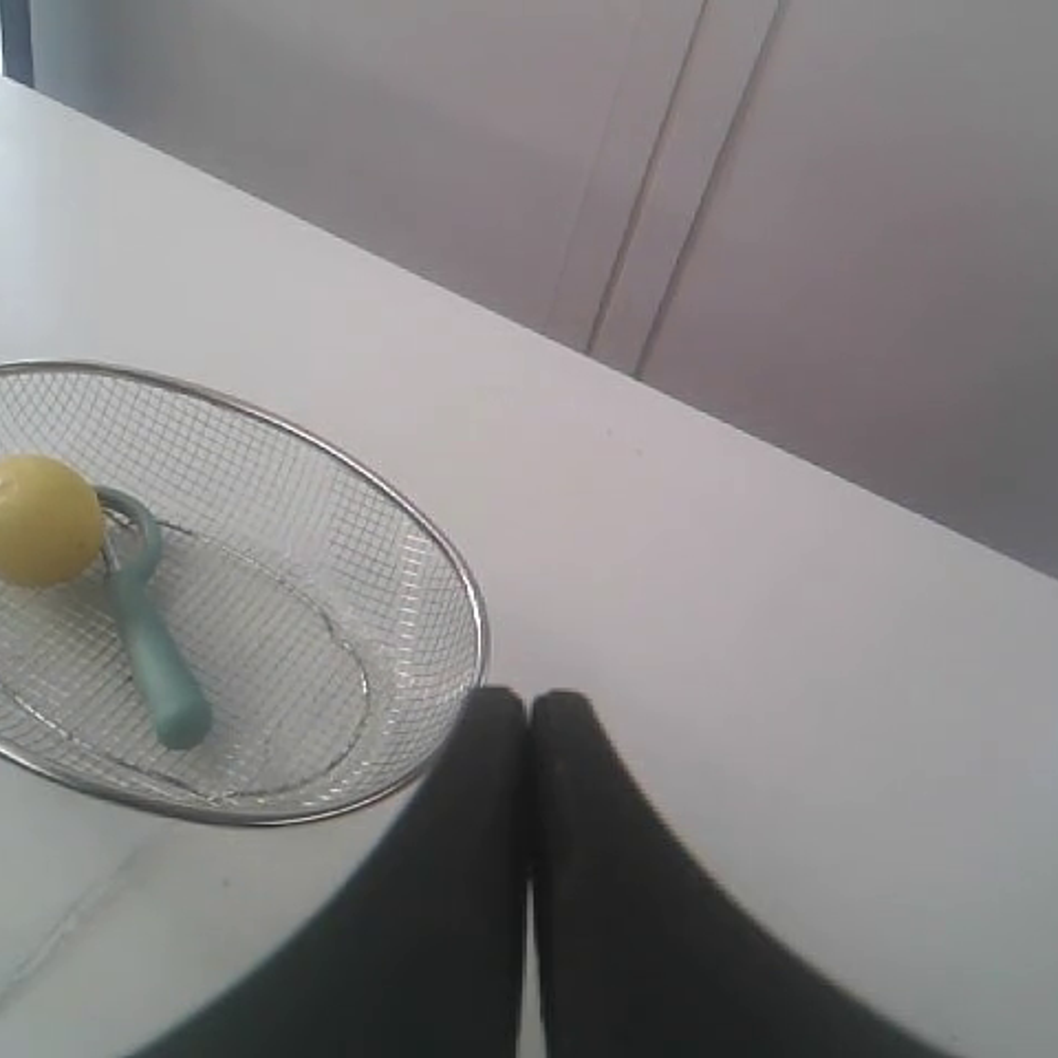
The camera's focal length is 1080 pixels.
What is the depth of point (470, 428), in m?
0.69
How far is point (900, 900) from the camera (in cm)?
51.6
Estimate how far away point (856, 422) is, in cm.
123.2
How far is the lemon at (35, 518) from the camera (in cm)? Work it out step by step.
Real span ≈ 5.9 cm
Opposite edges: (35, 455), (35, 585)
Span in pixels = 585 − 455 = 130 px
Depth = focal length × real span / span in pixels = 1080 × 5.9 / 130 = 49.0 cm
